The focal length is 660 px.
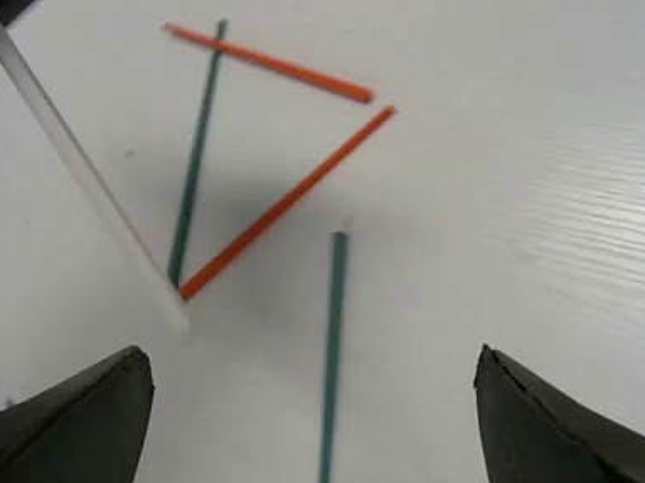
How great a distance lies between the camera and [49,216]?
530mm

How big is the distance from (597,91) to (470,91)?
0.211ft

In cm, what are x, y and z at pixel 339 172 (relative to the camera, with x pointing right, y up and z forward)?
(1.0, 3.9, 38.3)

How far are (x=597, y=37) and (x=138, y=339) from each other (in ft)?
1.073

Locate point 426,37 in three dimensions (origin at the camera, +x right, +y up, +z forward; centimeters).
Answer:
(5.8, 11.2, 37.2)

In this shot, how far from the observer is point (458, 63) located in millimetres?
358

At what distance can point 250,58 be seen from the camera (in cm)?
43.8

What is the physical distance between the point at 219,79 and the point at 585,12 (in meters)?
0.236

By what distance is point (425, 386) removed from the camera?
0.324 meters

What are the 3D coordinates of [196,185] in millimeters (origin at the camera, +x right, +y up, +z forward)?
(-84, 36, 444)

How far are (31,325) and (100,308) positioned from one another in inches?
3.22

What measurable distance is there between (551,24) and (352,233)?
0.481ft

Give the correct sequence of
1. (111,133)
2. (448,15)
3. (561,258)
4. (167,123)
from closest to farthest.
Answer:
(561,258) → (448,15) → (167,123) → (111,133)

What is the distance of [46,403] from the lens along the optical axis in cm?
10.6

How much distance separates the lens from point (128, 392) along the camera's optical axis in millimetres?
130

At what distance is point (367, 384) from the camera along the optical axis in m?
0.342

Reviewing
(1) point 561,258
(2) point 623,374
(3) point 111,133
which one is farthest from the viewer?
(3) point 111,133

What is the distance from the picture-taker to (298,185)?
39.4 cm

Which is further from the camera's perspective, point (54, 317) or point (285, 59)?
point (54, 317)

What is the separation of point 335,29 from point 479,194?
147 mm

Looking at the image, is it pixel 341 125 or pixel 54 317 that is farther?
pixel 54 317

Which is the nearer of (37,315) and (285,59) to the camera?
(285,59)

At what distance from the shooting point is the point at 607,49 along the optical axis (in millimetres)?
316
